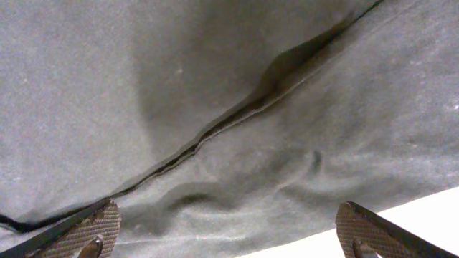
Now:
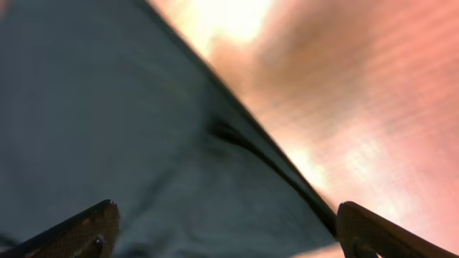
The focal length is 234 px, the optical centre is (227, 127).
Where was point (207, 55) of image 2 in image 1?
out of view
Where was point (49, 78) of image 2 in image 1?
out of view
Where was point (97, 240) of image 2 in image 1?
on the gripper
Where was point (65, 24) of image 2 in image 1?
out of view
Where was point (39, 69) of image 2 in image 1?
out of view
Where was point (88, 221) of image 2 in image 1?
on the gripper
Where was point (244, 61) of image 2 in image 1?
out of view
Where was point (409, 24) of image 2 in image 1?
out of view
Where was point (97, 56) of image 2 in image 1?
out of view
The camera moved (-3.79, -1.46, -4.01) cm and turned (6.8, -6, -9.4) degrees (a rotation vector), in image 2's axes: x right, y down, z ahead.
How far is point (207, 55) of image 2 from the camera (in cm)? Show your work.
Same point in image 1: out of view, so can't triangulate
Estimated depth ≈ 16.3 cm
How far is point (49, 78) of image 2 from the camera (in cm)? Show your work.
Same point in image 1: out of view, so can't triangulate
Estimated depth ≈ 20.0 cm
